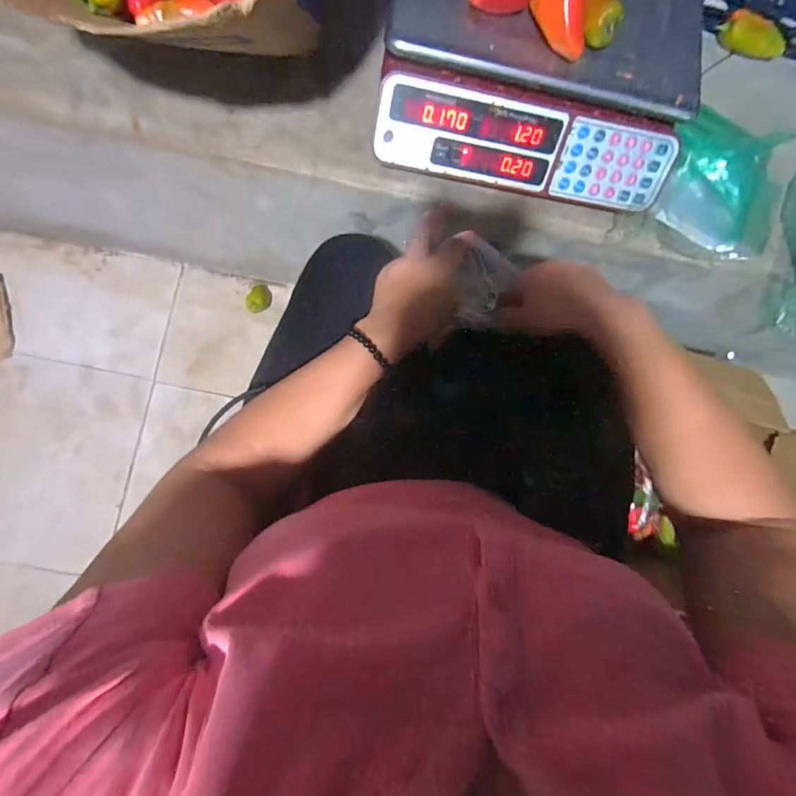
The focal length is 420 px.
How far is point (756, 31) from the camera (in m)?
0.587
